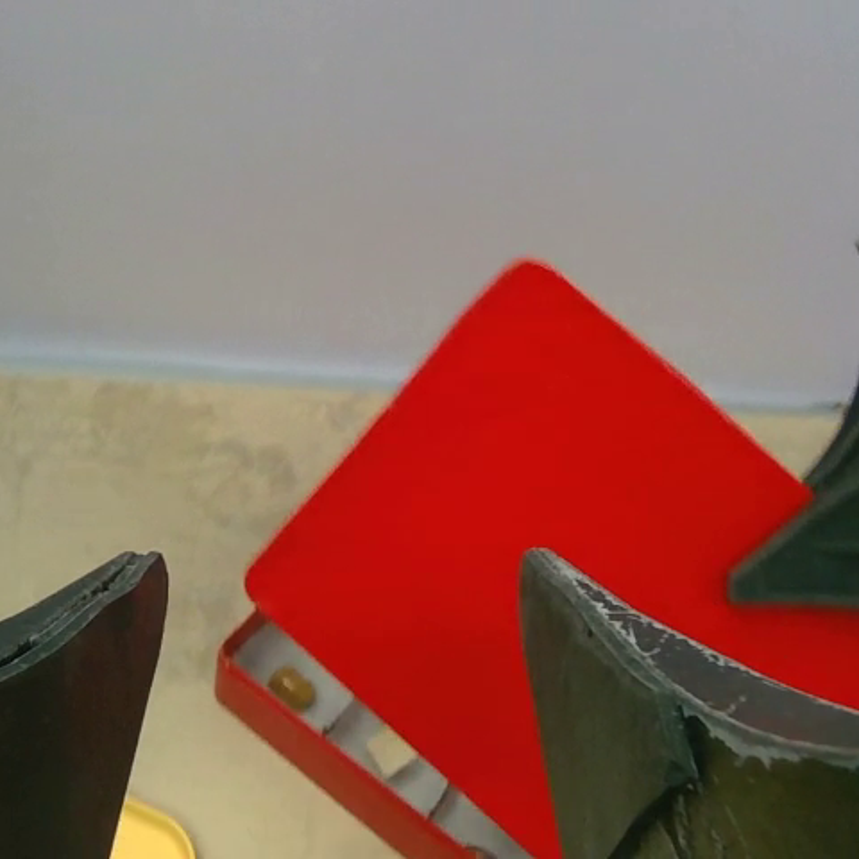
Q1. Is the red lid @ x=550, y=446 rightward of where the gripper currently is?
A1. Yep.

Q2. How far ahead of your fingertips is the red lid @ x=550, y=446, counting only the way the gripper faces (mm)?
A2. Still 128 mm.

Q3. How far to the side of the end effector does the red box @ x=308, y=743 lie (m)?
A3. 0.036 m to the left, approximately.

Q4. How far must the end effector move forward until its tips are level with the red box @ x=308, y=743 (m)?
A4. 0.098 m.

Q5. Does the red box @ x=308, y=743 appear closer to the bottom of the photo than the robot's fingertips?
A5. Yep.

